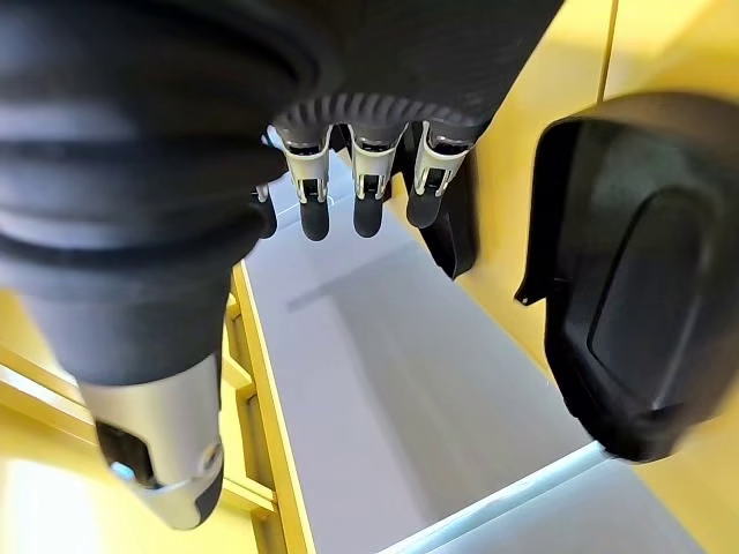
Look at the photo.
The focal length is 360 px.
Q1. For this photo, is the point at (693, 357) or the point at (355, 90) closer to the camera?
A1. The point at (355, 90)

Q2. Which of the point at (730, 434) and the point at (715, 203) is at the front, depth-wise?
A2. The point at (715, 203)

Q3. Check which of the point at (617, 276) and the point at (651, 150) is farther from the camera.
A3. The point at (617, 276)

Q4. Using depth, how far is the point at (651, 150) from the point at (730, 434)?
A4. About 24.8 centimetres

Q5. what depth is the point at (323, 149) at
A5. About 14.2 centimetres

